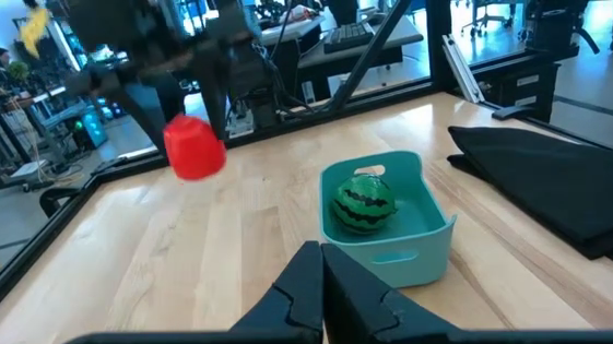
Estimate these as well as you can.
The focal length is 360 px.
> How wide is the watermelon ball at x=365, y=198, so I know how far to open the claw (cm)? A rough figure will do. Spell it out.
six centimetres
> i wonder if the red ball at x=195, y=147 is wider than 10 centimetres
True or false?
false
